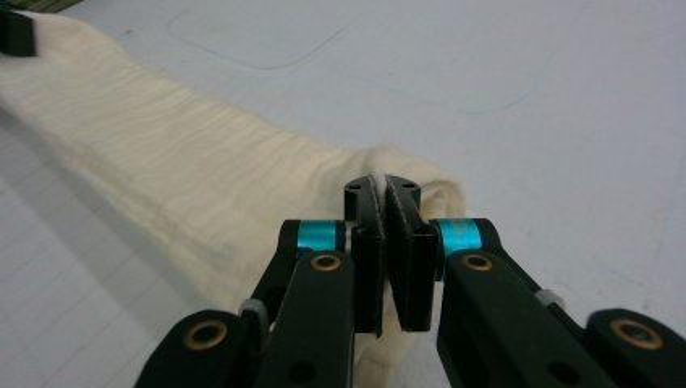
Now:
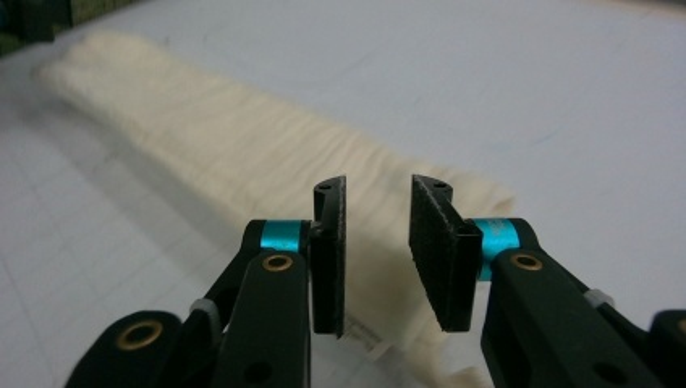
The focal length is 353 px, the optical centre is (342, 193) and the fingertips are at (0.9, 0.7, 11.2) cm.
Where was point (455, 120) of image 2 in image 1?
[428, 91]
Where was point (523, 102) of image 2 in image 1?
[494, 67]
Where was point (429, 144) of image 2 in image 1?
[403, 118]
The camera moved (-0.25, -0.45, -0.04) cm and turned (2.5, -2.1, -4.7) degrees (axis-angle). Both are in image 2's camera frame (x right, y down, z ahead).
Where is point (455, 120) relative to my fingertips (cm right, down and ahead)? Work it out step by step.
Same point in image 1: (428, 91)
Lens distortion: small
Corrected for the turn = (428, 91) rotated by (-2.5, 2.1, 4.7) degrees = (448, 114)
Shift in x = 448 - 455 = -7 px, too small to triangulate
Estimated depth ≈ 20.1 cm
Right of the camera = (x - centre x) · depth / focal length = (455 - 342) · 20.1 / 353 = 6.4 cm
Down from the camera = (y - centre y) · depth / focal length = (120 - 193) · 20.1 / 353 = -4.2 cm
Offset = (right, down, depth) - fingertips = (6.4, -4.2, 20.1) - (0.9, 0.7, 11.2) = (5.5, -4.9, 8.9) cm
Between the fingers? no
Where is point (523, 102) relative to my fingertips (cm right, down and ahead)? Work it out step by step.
Same point in image 1: (494, 67)
Lens distortion: small
Corrected for the turn = (494, 67) rotated by (-2.5, 2.1, 4.7) degrees = (517, 95)
Shift in y = 95 - 102 = -7 px, too small to triangulate
Estimated depth ≈ 20.7 cm
Right of the camera = (x - centre x) · depth / focal length = (523 - 342) · 20.7 / 353 = 10.6 cm
Down from the camera = (y - centre y) · depth / focal length = (102 - 193) · 20.7 / 353 = -5.3 cm
Offset = (right, down, depth) - fingertips = (10.6, -5.3, 20.7) - (0.9, 0.7, 11.2) = (9.7, -6.0, 9.5) cm
Between the fingers? no
